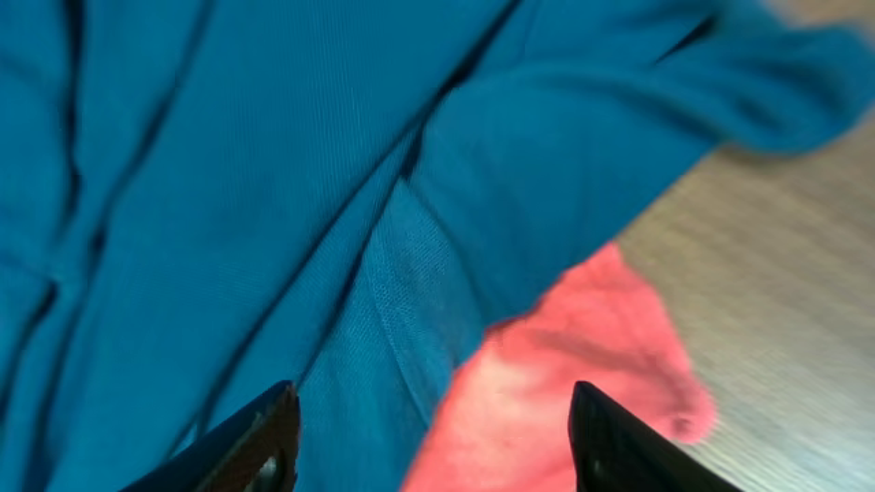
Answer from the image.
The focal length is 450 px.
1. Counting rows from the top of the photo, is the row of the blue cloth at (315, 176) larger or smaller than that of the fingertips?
The row number is smaller for the blue cloth at (315, 176).
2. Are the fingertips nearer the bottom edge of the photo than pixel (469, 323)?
Yes.
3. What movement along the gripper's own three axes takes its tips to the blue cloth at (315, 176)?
The fingertips need to go 3.6 centimetres to the left, 3.2 centimetres up and 5.8 centimetres forward.
